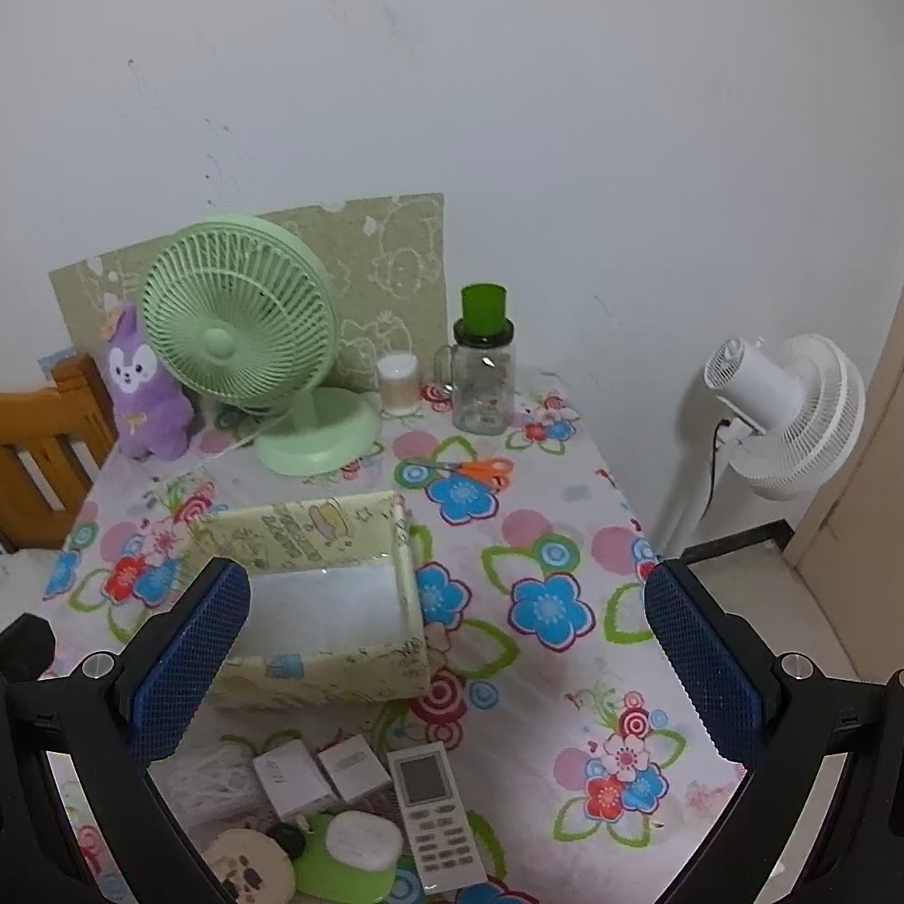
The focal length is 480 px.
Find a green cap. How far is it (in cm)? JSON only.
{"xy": [481, 300], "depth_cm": 51.3}
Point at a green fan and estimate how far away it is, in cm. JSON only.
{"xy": [236, 310], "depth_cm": 38.4}
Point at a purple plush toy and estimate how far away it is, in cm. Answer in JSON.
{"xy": [154, 415], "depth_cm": 56.3}
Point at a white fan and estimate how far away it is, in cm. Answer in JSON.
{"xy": [796, 429], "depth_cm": 59.0}
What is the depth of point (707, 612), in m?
0.08
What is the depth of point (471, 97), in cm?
48.5
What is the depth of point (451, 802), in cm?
26.1
